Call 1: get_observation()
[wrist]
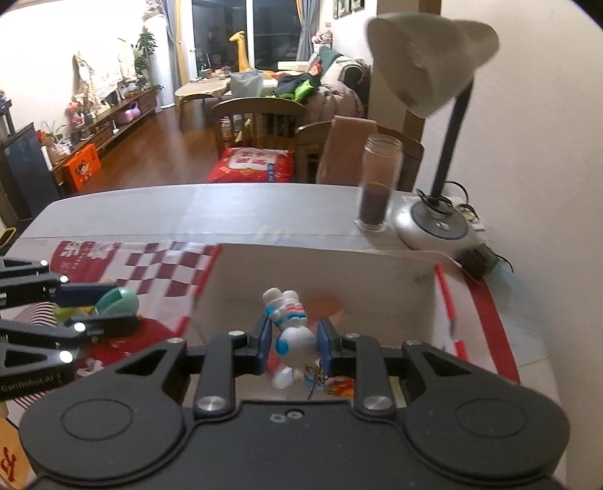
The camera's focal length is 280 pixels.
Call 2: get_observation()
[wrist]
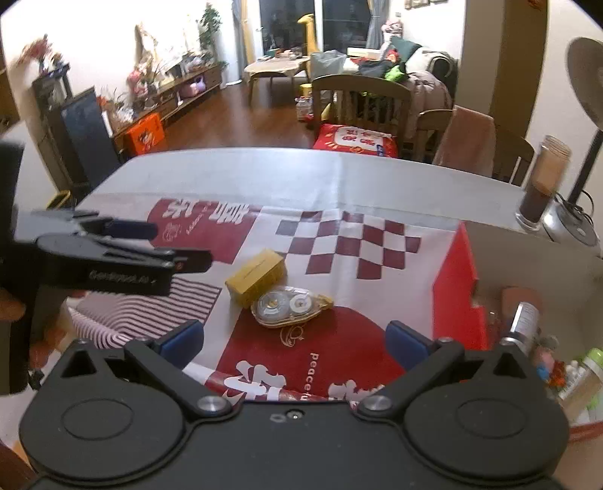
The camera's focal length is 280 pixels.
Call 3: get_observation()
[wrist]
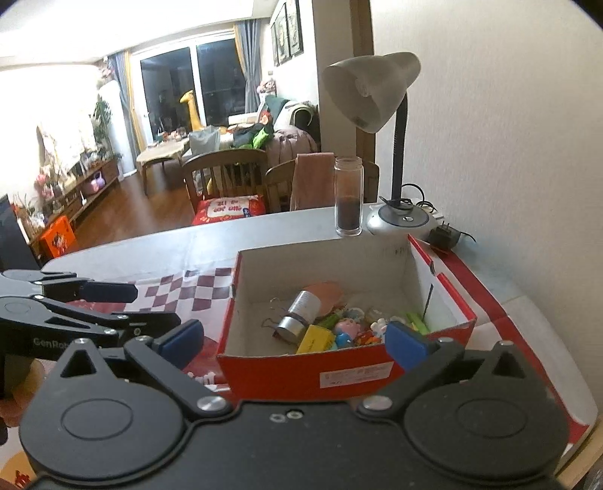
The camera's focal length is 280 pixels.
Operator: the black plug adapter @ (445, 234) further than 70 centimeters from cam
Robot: Nope
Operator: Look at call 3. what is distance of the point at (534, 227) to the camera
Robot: 42.3 centimeters
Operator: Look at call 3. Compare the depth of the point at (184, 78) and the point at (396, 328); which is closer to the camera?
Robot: The point at (396, 328)
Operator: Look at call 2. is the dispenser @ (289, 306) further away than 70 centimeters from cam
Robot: Nope
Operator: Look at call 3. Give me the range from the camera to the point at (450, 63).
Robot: 52.8 centimeters
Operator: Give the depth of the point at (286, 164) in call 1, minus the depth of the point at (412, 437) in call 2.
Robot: 111.3 centimeters
